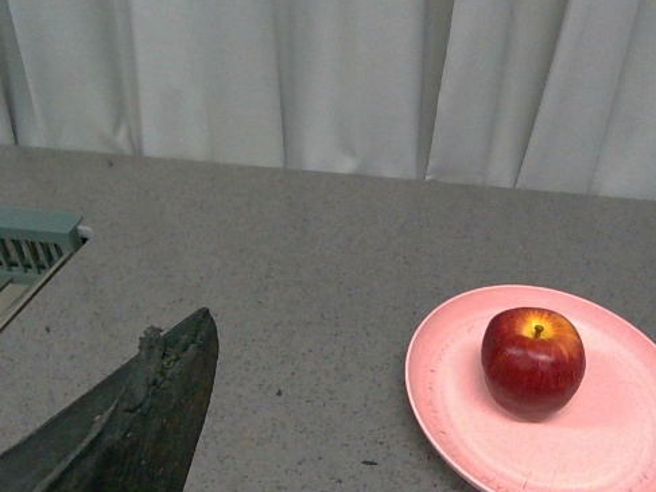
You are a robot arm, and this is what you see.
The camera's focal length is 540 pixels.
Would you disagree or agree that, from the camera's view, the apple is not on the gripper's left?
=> agree
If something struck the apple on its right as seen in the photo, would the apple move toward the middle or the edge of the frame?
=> the middle
